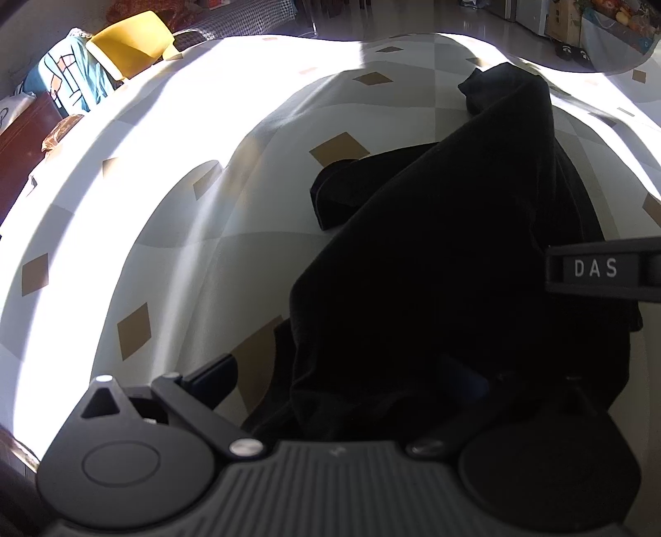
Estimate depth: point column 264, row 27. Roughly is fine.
113 centimeters
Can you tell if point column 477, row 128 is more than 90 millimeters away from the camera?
yes
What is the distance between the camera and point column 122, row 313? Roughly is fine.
25 centimeters
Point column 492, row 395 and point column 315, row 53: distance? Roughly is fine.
72 centimeters
